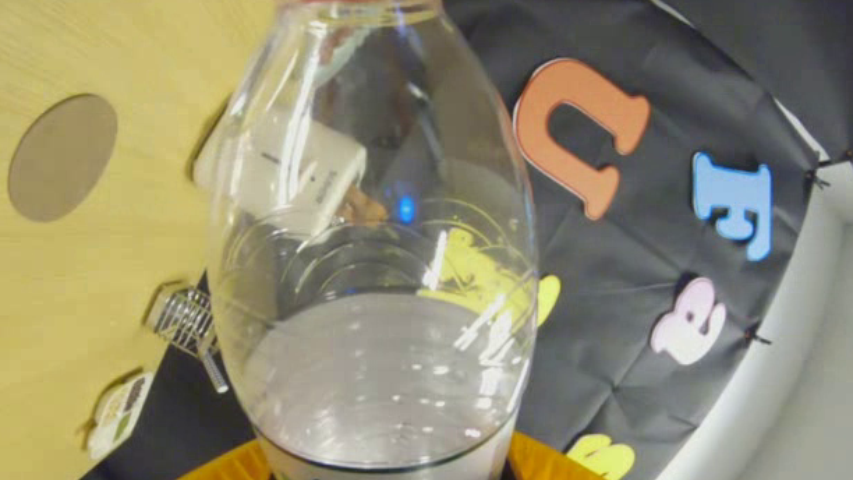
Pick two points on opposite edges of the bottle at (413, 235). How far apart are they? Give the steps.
Real span: about 6.0 cm
Edge pixels: (217, 250), (533, 226)
Span in pixels = sqrt((533 - 217)^2 + (250 - 226)^2) = 317 px
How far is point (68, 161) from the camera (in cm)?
28.8
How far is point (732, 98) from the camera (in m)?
0.951
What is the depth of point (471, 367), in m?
0.082
